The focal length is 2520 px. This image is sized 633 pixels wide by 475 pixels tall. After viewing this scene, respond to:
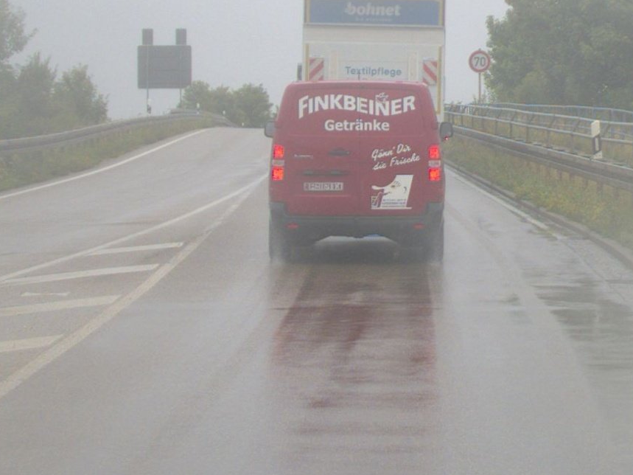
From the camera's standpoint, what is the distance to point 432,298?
25.6 m

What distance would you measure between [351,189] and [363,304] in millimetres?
1170

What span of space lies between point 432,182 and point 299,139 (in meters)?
1.41

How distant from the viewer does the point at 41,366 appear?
53.8 feet

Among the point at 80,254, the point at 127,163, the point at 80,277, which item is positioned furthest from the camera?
the point at 127,163

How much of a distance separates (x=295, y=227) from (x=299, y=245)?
7.6 inches

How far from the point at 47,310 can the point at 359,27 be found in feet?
78.9

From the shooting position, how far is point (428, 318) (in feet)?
83.9

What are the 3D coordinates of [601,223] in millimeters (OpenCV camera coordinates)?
(3811, -184, 33649)

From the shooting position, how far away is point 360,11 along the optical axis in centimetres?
4446

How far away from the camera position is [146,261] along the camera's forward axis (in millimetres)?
26933

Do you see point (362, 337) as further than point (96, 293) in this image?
Yes

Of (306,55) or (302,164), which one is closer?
(302,164)

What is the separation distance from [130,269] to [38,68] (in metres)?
54.1

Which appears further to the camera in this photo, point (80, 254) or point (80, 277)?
point (80, 254)

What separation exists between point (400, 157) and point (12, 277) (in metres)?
4.06

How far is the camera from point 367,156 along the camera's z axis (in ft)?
83.8

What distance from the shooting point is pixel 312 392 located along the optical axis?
25.8m

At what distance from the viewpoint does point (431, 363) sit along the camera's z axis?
25.7 metres

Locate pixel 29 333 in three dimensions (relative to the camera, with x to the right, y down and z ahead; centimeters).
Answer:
(-211, 70, 1873)

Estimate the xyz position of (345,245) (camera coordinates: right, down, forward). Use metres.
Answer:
(0.30, 0.08, 26.02)

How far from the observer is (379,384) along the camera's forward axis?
25.6 metres

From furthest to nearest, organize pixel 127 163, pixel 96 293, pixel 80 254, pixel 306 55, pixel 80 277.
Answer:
pixel 127 163 → pixel 306 55 → pixel 80 254 → pixel 80 277 → pixel 96 293
